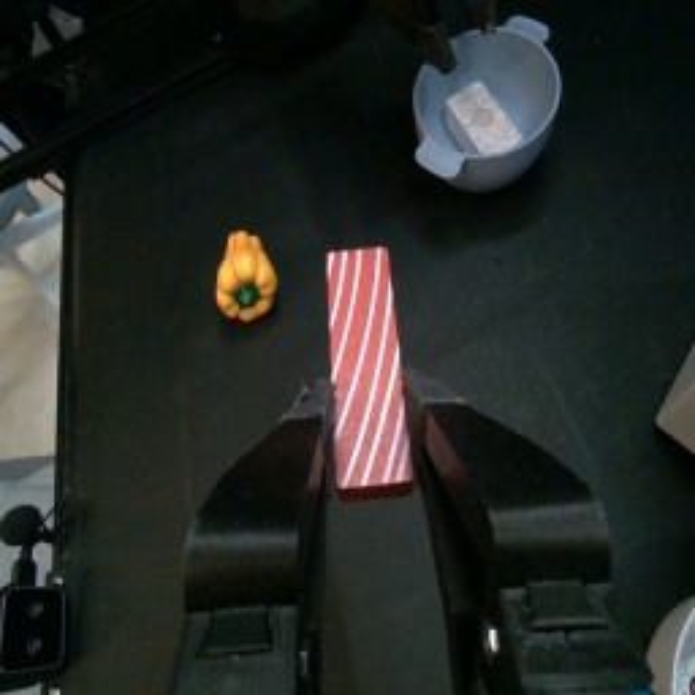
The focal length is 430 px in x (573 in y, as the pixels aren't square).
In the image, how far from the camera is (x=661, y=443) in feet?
0.992

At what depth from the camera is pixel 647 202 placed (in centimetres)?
38.1

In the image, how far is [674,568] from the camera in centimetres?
27.2

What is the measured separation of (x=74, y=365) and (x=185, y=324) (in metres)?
0.118

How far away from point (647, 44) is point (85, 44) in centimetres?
71.0

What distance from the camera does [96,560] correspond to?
13.36 inches

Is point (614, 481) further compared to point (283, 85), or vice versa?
point (283, 85)

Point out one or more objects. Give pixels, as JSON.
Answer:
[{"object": "salmon", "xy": [367, 370]}]

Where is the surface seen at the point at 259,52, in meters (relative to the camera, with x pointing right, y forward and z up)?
(-0.112, 0.522, 0.270)

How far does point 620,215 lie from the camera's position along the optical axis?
0.380 meters

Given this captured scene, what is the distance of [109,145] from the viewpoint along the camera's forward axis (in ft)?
1.803

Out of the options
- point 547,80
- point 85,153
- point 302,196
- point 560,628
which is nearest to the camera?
point 560,628

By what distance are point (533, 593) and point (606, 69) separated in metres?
0.517

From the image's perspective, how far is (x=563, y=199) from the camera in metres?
0.398

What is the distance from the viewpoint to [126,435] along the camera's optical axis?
37.9cm

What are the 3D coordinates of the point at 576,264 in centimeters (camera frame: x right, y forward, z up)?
(19.8, 37.0, 5.3)

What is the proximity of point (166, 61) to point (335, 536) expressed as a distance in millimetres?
539

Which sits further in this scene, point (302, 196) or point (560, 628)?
point (302, 196)
